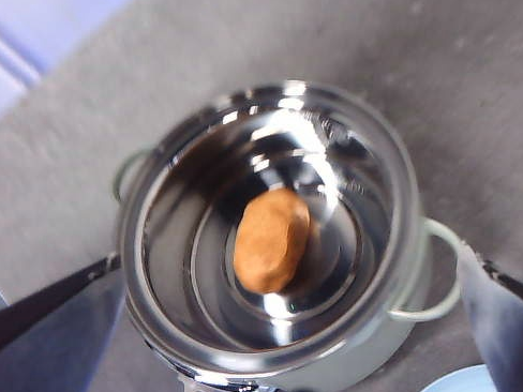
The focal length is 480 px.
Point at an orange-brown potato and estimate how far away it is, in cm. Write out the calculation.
Location: (273, 226)
Edges: (263, 292), (280, 189)
Span in pixels = √((280 - 263)² + (292 - 189)²) = 104 px
Physical span ≈ 8.5 cm
Distance = focal length × physical span / span in pixels = 480 × 8.5 / 104 = 39.2 cm
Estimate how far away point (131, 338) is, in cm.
48.2
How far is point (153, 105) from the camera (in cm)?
62.2
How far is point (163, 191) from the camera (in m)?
0.399
